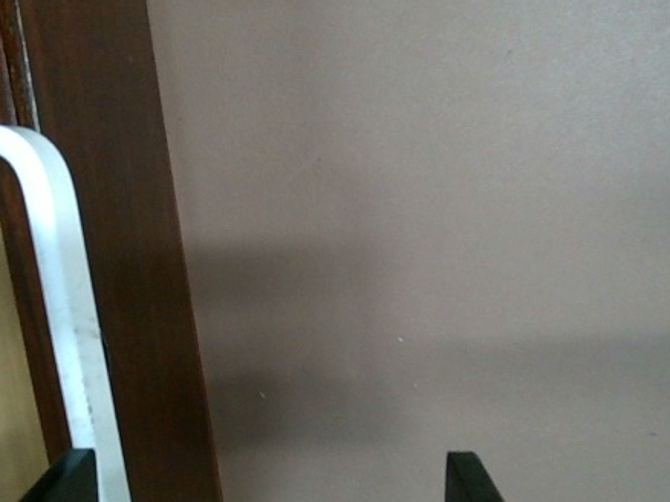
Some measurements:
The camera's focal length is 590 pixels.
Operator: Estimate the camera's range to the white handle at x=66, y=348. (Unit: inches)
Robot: 6.1
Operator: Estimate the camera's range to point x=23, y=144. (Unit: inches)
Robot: 5.9
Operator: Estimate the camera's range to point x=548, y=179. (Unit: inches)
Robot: 10.8
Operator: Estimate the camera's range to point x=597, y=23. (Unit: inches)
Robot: 10.3
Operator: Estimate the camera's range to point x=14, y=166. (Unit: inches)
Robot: 5.9
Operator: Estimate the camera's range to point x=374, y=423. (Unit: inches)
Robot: 12.0
